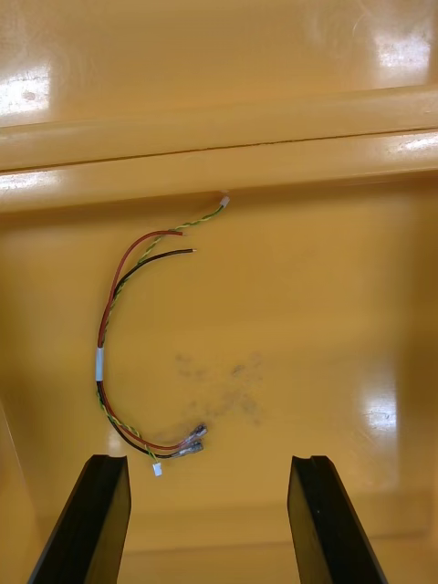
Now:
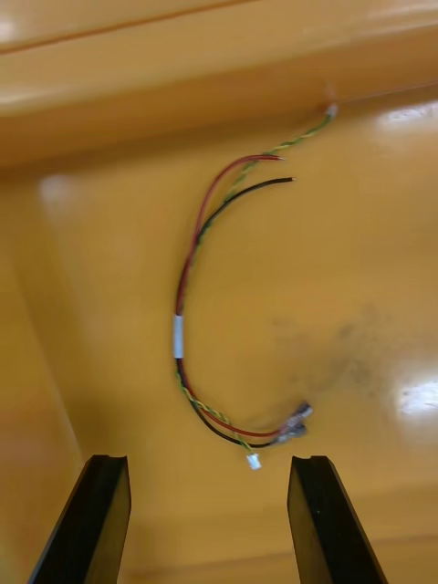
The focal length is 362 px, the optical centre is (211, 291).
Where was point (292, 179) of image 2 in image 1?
[193, 250]
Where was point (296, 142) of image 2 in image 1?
[195, 224]
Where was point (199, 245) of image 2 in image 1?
[117, 294]
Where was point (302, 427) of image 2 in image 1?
[198, 444]
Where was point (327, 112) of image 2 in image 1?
[220, 203]
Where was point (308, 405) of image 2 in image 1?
[204, 427]
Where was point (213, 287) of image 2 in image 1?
[129, 328]
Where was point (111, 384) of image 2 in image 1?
[44, 397]
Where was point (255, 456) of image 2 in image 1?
[158, 465]
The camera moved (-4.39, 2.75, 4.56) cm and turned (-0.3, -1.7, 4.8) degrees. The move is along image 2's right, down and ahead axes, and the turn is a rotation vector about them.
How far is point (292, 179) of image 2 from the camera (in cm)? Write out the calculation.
Same point in image 1: (193, 250)
Lens distortion: small
Without the rotation = (193, 250) rotated by (0.3, 1.7, -4.8) degrees = (200, 249)
Disparity in x = 200 − 292 = -92 px
Pixels from centre = 200 − 211 = -11 px
Depth = (focal length × move right − pixels from centre × move ahead) ÷ disparity = (362 × (-4.39) − (-11) × 4.56) ÷ (-92) = (-1589.18 − (-50.16)) ÷ (-92) = -1539.02 ÷ (-92) = 16.7 cm
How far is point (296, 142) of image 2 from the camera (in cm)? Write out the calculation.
Same point in image 1: (195, 224)
Lens distortion: small
Without the rotation = (195, 224) rotated by (0.3, 1.7, -4.8) degrees = (200, 223)
Disparity in x = 200 − 296 = -96 px
Pixels from centre = 200 − 211 = -11 px
Depth = (focal length × move right − pixels from centre × move ahead) ÷ disparity = (362 × (-4.39) − (-11) × 4.56) ÷ (-96) = (-1589.18 − (-50.16)) ÷ (-96) = -1539.02 ÷ (-96) = 16.0 cm
